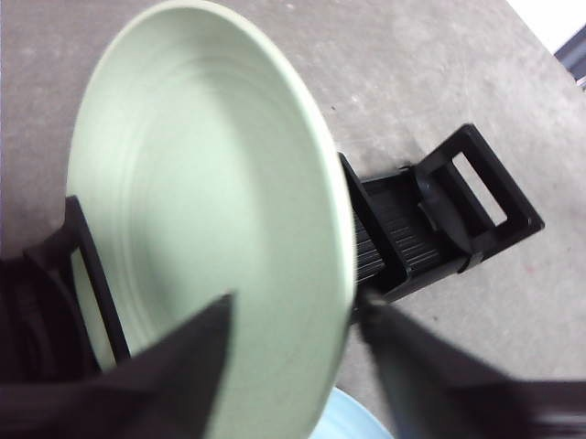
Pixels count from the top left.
**Tell me the sideways distance I'd have to cover to line up with the pale green plate at (206, 178). (in cm)**
left: 4.5 cm

**You're looking through the wrist camera. How would you move to aim straight at the blue plate at (346, 420) in cm?**
right: 3.1 cm, then down: 15.1 cm

**How much reach is still needed along the approach axis to get level with the blue plate at (346, 420) in cm?**
about 9.9 cm

**What's the forward offset of the pale green plate at (206, 178) from the fingertips along the tool axis in cm?**
about 8.0 cm

